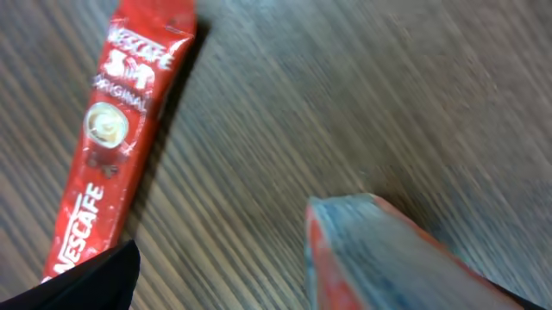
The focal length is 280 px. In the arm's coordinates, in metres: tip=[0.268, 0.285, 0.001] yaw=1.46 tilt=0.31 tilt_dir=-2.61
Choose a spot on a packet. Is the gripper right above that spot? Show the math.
Packet: at (152, 24)
Where the gripper would land: (279, 237)
Gap right in the picture ≈ -0.046 m
Gap up in the picture ≈ 0.078 m
Picture right, in the arm's axes = (cos(yaw), sin(yaw)) = (cos(1.46), sin(1.46)) = (0.111, 0.994)
Picture up, in the arm's axes = (-sin(yaw), cos(yaw)) = (-0.994, 0.111)
Move = gap right * picture right + gap up * picture up = -0.046 * (0.111, 0.994) + 0.078 * (-0.994, 0.111) = (-0.083, -0.037) m
Goal = tip + move = (0.268, 0.285) + (-0.083, -0.037) = (0.185, 0.248) m
Length of the move = sqrt((-0.083)^2 + (-0.037)^2) = 0.091 m
Lined up (within 0.02 m)? 0.091 >= 0.02, so no
